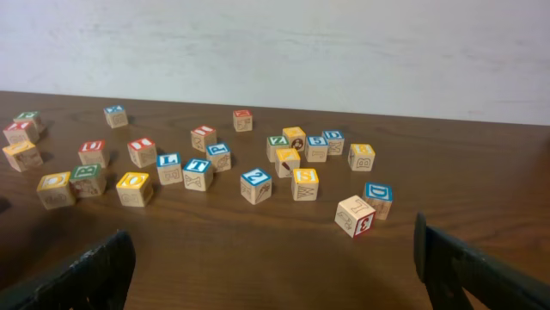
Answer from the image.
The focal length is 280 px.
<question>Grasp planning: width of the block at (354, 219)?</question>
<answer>4.3 cm</answer>
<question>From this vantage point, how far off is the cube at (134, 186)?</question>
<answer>32.6 cm</answer>
